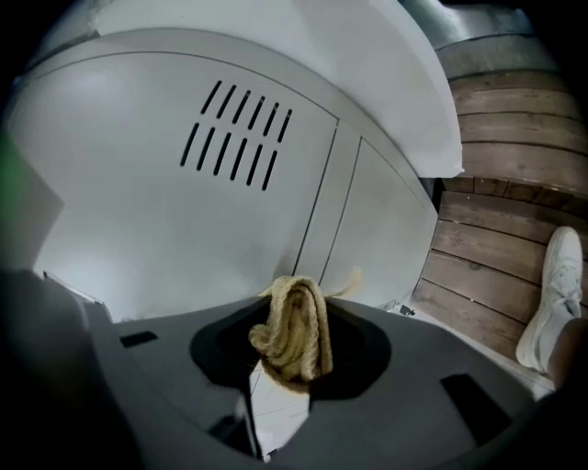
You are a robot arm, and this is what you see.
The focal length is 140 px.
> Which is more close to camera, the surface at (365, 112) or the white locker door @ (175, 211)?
The white locker door @ (175, 211), by the look of it.
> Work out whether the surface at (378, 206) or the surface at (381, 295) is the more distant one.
Probably the surface at (381, 295).
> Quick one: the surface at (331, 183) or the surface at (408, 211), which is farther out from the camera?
The surface at (408, 211) is deeper.
